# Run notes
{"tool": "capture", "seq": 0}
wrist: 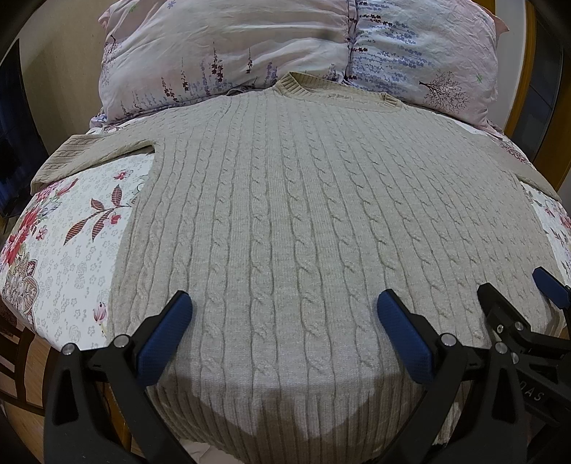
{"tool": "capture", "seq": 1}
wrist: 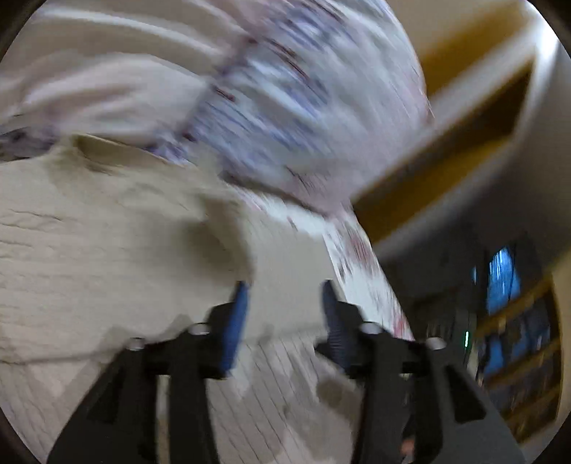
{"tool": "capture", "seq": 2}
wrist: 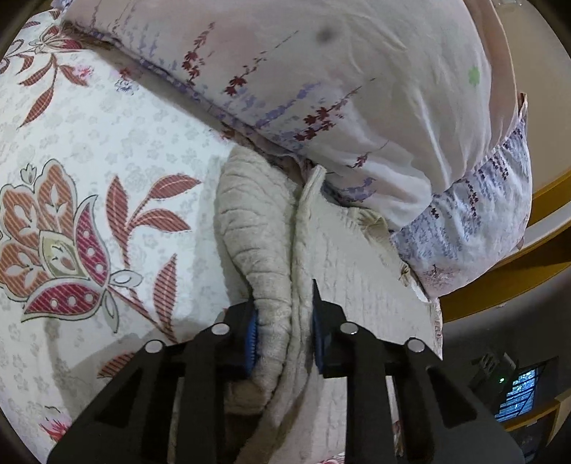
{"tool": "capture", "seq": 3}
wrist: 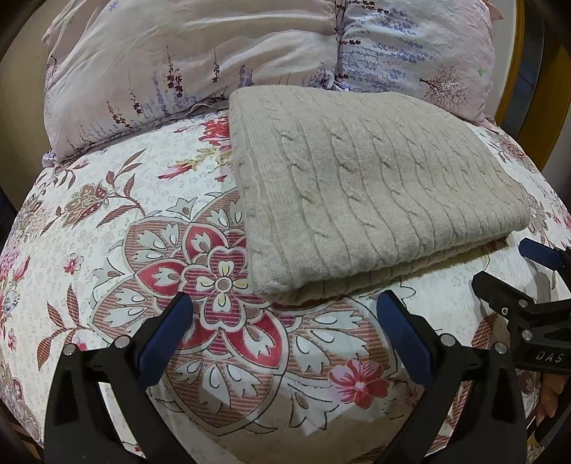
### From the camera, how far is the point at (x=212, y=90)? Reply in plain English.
The range from the camera to the point at (x=212, y=90) is 25.9 cm.

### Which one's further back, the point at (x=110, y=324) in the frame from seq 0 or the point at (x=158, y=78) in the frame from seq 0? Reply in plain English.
Of the two, the point at (x=110, y=324) in the frame from seq 0 and the point at (x=158, y=78) in the frame from seq 0, the farther is the point at (x=158, y=78) in the frame from seq 0.

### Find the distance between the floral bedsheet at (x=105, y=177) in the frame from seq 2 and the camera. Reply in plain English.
Measured from the camera, the floral bedsheet at (x=105, y=177) in the frame from seq 2 is 9.1 cm away.

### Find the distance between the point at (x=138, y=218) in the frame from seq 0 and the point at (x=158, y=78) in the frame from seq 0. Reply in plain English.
The straight-line distance between the point at (x=138, y=218) in the frame from seq 0 and the point at (x=158, y=78) in the frame from seq 0 is 34.2 cm.

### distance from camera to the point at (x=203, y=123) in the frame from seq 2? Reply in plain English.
The camera is separated from the point at (x=203, y=123) in the frame from seq 2 by 16.0 cm.

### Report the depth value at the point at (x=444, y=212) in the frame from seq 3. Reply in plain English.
The point at (x=444, y=212) in the frame from seq 3 sits 10.6 cm from the camera.

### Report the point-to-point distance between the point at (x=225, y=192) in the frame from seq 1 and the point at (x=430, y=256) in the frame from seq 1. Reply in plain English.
The actual distance between the point at (x=225, y=192) in the frame from seq 1 and the point at (x=430, y=256) in the frame from seq 1 is close to 335.7 cm.

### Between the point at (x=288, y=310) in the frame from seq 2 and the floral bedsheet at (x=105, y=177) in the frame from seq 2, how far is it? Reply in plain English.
A string stretched from the floral bedsheet at (x=105, y=177) in the frame from seq 2 to the point at (x=288, y=310) in the frame from seq 2 would measure 12.3 cm.

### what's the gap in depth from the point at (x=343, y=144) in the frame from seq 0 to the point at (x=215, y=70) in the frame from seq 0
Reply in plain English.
The front-to-back separation from the point at (x=343, y=144) in the frame from seq 0 back to the point at (x=215, y=70) in the frame from seq 0 is 8.5 cm.

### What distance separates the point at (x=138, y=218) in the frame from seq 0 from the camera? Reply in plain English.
The point at (x=138, y=218) in the frame from seq 0 lies at roughly 14.7 cm from the camera.

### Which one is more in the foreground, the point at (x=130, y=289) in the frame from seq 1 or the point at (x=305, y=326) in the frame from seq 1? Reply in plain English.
Out of the point at (x=130, y=289) in the frame from seq 1 and the point at (x=305, y=326) in the frame from seq 1, closest to the camera is the point at (x=130, y=289) in the frame from seq 1.

